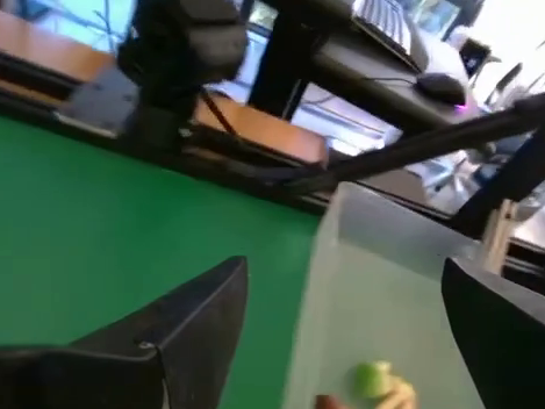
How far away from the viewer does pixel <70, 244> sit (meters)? 0.293 meters
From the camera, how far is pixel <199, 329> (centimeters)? 7.0 centimeters
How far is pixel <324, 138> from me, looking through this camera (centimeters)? 53.9 centimeters
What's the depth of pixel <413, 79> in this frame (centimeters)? 68.0 centimeters
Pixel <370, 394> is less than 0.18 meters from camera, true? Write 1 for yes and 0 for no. 0
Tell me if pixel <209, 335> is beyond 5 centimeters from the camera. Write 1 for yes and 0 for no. 1
